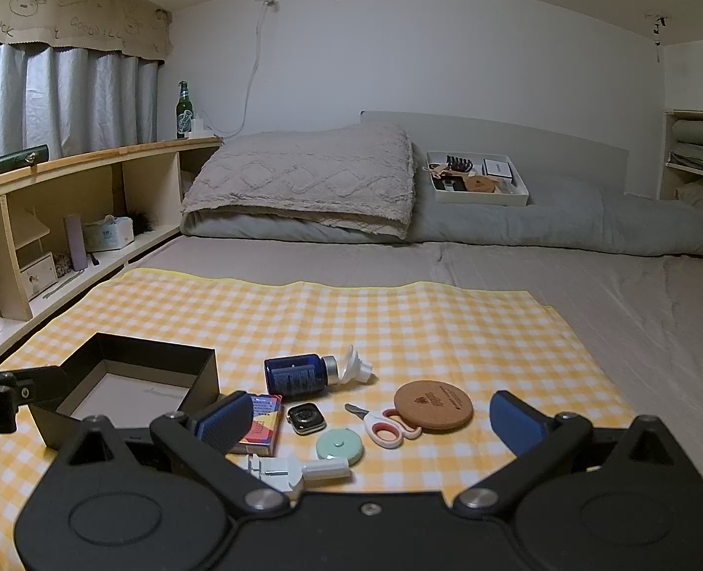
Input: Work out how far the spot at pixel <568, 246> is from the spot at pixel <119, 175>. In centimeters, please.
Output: Approximately 157.1cm
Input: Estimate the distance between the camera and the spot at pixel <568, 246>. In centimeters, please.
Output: Approximately 105.5cm
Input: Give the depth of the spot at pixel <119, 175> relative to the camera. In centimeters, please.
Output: Approximately 107.4cm
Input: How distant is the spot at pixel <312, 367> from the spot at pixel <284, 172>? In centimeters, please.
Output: Approximately 75.2cm
